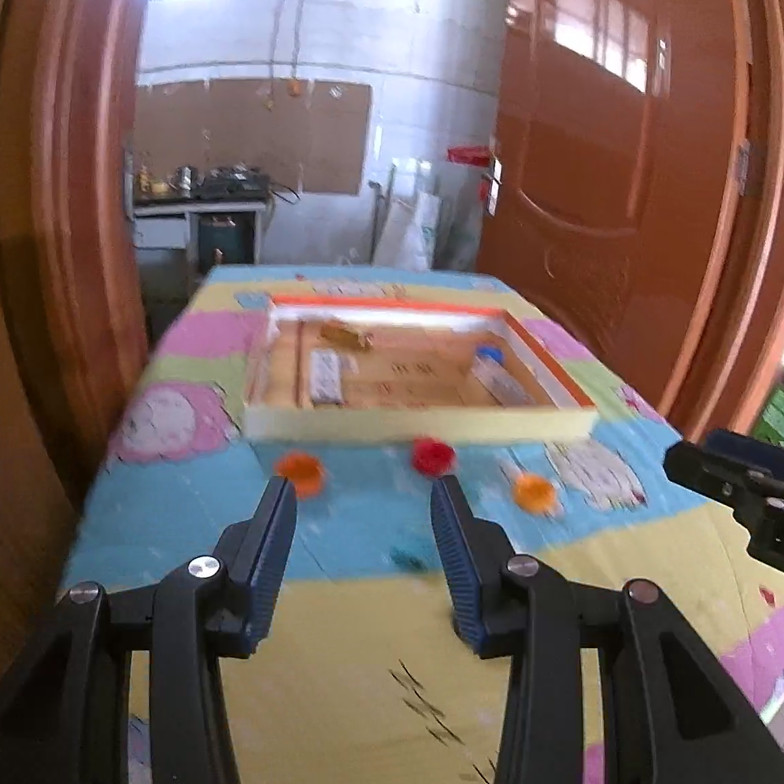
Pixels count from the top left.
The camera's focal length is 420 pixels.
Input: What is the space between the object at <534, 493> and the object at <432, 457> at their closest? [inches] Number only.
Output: 1.8
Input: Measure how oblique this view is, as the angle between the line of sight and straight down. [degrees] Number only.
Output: 59
